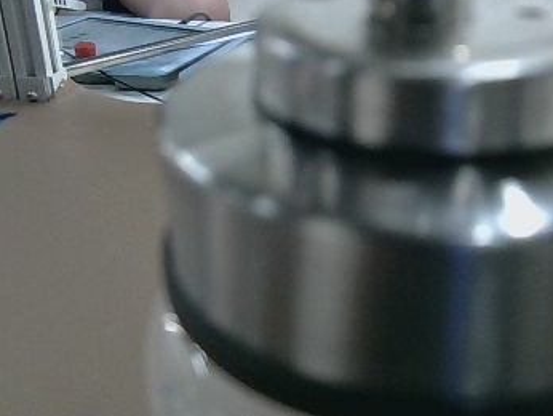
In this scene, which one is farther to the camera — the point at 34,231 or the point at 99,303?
the point at 34,231

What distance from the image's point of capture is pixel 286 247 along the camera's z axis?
0.264 metres

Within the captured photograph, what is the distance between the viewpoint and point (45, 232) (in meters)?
0.465

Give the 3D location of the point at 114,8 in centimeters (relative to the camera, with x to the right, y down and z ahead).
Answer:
(-33.9, -41.9, 157.6)

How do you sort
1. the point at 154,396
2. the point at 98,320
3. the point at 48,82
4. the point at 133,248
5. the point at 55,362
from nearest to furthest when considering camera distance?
the point at 154,396 → the point at 55,362 → the point at 98,320 → the point at 133,248 → the point at 48,82

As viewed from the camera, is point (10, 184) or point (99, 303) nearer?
point (99, 303)

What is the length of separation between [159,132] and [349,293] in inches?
14.84

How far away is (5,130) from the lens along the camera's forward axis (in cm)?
61.2

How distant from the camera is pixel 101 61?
97.4cm

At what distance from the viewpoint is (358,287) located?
25.6 centimetres

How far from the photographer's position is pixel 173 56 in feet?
3.329

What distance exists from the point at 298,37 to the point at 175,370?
0.154 metres

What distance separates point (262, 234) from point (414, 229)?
0.183 feet

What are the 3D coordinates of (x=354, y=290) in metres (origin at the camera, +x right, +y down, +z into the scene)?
(0.027, 0.029, 0.257)

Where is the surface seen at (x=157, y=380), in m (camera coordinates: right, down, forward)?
(-0.053, 0.077, 0.338)

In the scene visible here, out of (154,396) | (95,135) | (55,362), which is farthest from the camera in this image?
(95,135)

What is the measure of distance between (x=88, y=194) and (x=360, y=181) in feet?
0.919

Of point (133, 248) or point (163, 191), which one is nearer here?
point (133, 248)

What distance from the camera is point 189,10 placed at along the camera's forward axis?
140.7 centimetres

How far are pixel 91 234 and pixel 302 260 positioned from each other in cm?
23.3

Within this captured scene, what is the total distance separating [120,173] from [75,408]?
9.44 inches

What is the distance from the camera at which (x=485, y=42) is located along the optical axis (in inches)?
12.18

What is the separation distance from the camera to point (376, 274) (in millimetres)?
254
